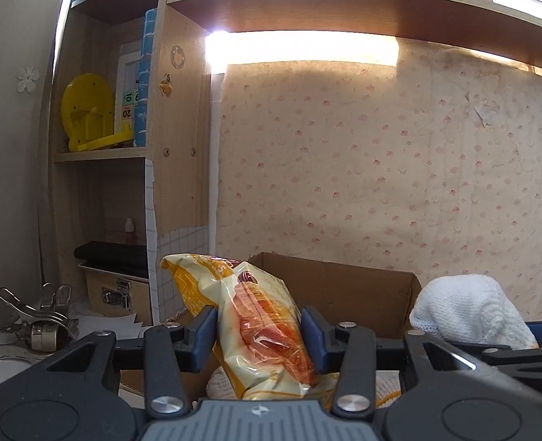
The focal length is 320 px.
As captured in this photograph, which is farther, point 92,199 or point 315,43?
point 92,199

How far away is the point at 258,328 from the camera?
12.3 centimetres

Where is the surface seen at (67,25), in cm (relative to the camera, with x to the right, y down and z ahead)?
(-30.9, -30.7, 34.4)

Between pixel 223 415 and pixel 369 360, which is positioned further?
pixel 369 360

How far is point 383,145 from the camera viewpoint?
0.38 m

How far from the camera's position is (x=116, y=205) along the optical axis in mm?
491

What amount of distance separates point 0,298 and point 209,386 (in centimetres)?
28.9

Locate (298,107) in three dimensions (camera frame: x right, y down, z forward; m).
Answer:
(0.037, -0.150, 0.401)

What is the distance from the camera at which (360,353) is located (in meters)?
0.08

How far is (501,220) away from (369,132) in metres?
0.22

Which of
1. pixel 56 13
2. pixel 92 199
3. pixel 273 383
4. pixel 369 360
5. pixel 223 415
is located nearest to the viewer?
pixel 223 415

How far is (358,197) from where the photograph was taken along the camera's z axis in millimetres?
397

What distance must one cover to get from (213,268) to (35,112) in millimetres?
337

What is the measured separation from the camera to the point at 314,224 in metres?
0.42

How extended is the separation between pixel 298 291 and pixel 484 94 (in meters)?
0.38

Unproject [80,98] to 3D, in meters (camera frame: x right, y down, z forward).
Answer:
(-0.271, -0.179, 0.371)

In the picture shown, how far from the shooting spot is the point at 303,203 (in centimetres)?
41.8

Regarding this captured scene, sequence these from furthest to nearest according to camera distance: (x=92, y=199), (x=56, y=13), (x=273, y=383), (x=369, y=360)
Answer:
(x=92, y=199) → (x=56, y=13) → (x=273, y=383) → (x=369, y=360)

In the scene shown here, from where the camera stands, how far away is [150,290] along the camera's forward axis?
14.24 inches

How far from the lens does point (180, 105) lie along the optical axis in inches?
14.24

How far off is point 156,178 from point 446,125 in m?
0.36

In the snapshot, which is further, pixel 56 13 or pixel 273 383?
pixel 56 13

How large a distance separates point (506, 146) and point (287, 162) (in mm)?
305
